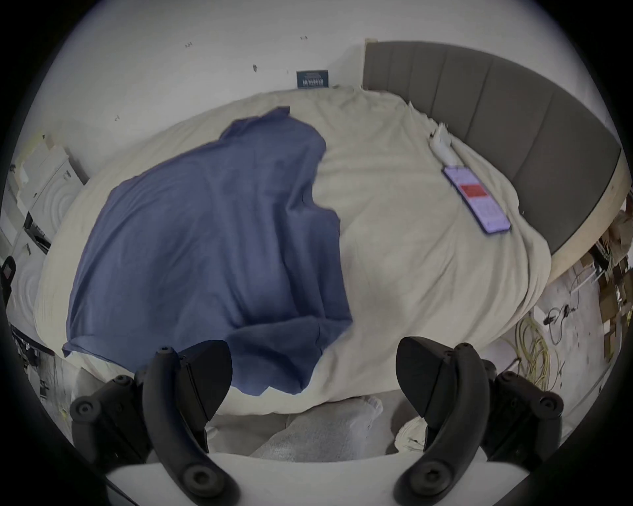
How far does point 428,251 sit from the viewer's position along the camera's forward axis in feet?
0.657

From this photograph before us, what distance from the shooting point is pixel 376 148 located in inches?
12.40

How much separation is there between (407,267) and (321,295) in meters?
0.101

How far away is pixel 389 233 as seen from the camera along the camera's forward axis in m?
0.216

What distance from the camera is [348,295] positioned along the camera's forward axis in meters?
0.180

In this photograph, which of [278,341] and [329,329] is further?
[329,329]

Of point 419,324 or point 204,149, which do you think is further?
point 204,149

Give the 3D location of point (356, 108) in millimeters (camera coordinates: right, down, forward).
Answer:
(121, -437, 448)

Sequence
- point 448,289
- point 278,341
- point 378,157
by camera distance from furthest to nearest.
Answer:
point 378,157 → point 448,289 → point 278,341

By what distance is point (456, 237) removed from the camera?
209 mm

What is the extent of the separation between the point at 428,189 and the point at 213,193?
1.135 feet

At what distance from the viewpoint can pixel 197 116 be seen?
25.62 inches

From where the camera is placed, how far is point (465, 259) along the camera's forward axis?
0.192 meters

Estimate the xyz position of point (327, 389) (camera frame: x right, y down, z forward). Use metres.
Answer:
(0.009, 0.125, 0.143)

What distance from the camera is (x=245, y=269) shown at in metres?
0.192

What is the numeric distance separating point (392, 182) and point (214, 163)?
0.333m

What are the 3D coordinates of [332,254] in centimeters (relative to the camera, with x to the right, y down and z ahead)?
(1.7, 0.1, 19.6)

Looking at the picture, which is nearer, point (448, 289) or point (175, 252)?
point (448, 289)

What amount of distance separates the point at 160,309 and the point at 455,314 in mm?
344

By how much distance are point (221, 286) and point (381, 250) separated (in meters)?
0.182

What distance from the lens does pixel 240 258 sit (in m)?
0.199

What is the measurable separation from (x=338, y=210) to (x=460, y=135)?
0.407 m

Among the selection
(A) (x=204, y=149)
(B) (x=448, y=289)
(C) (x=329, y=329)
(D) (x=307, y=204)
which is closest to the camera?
(C) (x=329, y=329)
